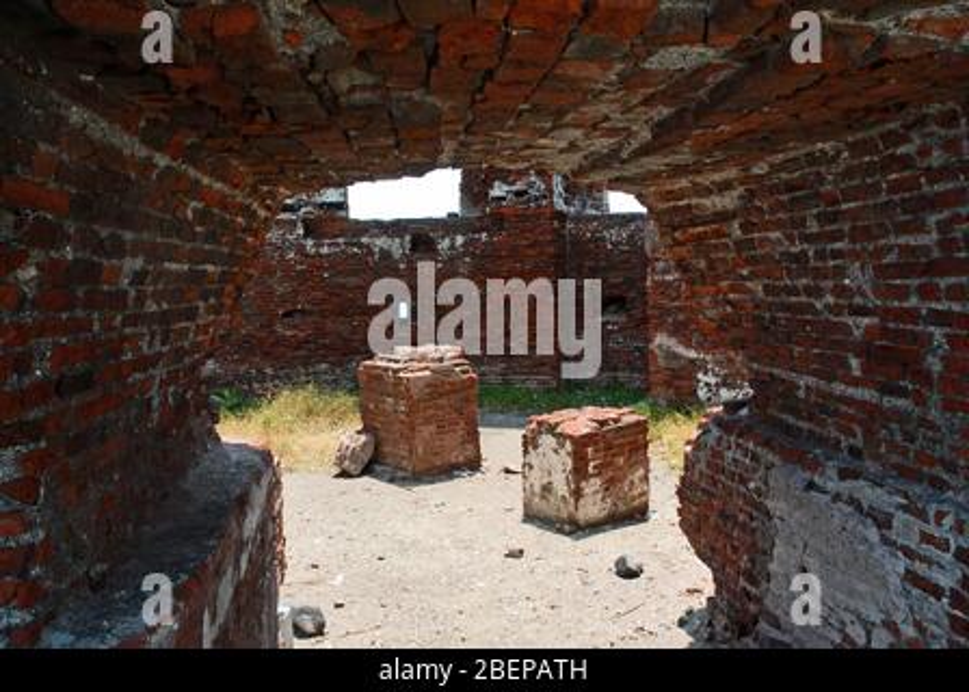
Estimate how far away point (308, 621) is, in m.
4.82
